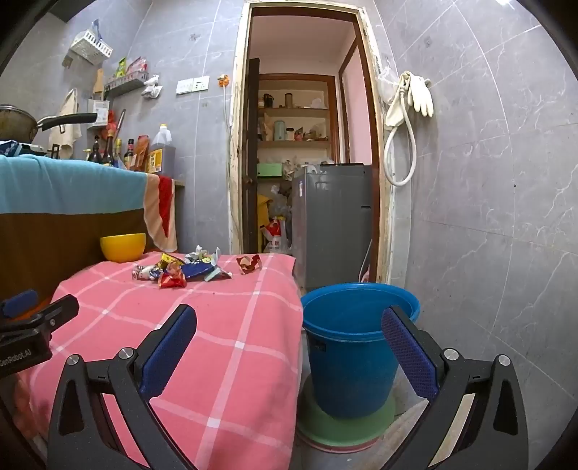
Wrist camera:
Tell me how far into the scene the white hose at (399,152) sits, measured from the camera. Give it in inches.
It's about 35.8in away.
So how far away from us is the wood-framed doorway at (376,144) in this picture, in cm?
Around 98.6cm.
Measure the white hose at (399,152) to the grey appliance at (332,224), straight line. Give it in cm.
Close to 60.4cm.
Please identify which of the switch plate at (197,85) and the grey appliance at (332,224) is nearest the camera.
the switch plate
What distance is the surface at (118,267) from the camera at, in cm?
Estimated at 39.2cm.
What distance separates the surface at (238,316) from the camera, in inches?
Maybe 10.2in.
